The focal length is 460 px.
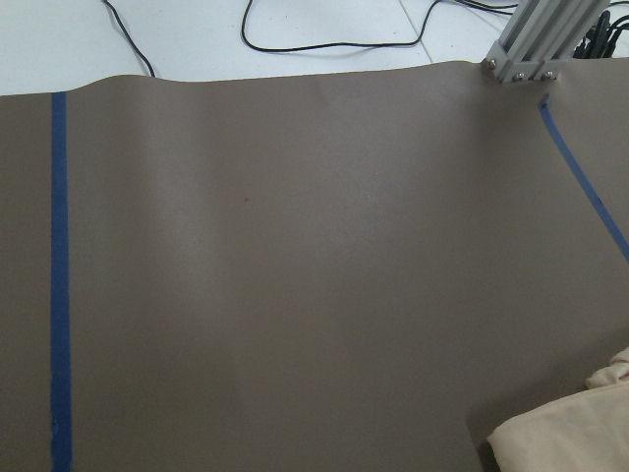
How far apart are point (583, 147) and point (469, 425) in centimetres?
27.1

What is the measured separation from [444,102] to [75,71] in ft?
1.270

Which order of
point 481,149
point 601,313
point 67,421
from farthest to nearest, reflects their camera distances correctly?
point 481,149
point 601,313
point 67,421

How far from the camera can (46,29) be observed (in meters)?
0.514

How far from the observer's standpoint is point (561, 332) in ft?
1.009

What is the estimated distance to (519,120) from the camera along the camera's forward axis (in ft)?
1.319

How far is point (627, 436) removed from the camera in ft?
0.873

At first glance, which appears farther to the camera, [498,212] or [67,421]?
[498,212]

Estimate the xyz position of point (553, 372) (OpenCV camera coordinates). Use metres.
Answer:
(0.154, 0.086, 0.294)

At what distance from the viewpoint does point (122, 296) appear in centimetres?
27.4

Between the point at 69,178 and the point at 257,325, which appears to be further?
the point at 69,178

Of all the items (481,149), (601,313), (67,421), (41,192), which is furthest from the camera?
(481,149)

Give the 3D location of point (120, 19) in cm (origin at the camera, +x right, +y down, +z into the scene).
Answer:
(-23.1, -26.0, 54.0)

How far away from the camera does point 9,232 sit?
11.11 inches

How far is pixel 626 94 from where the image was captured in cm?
44.5

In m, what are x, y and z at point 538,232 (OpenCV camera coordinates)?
(0.168, -0.005, 0.345)

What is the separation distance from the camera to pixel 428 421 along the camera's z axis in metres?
0.266

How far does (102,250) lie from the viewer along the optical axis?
0.937ft

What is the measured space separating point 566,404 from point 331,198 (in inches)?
7.75

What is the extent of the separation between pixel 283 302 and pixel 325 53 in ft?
1.284

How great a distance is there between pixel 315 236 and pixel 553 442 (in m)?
0.188

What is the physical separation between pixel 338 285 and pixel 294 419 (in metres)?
0.087

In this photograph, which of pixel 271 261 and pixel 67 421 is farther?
pixel 271 261
